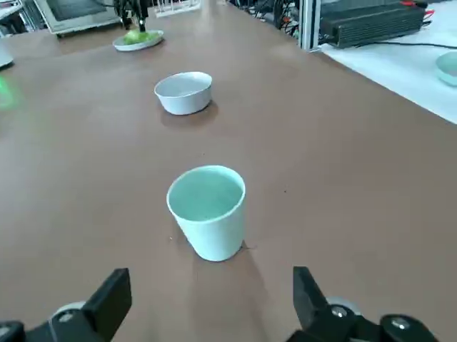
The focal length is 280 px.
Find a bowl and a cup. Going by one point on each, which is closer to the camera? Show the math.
Bowl: at (181, 99), depth ≈ 51.8 cm
Cup: at (205, 197), depth ≈ 31.5 cm
Comparison: 31.5 < 51.8
Answer: cup
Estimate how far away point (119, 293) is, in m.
0.128
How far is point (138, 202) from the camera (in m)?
0.384
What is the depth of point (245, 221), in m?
0.337
